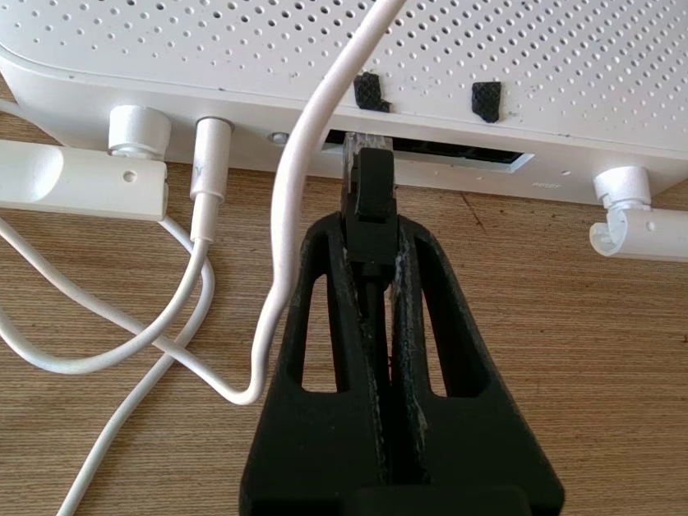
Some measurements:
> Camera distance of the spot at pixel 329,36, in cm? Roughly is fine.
Approx. 15 cm
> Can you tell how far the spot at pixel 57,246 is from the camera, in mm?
Approx. 153 mm
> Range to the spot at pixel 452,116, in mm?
Approx. 153 mm
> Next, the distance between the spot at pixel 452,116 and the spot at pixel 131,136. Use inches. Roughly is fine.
Approx. 3 in
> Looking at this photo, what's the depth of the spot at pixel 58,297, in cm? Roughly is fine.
Approx. 15 cm
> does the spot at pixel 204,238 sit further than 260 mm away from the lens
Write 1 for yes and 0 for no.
0
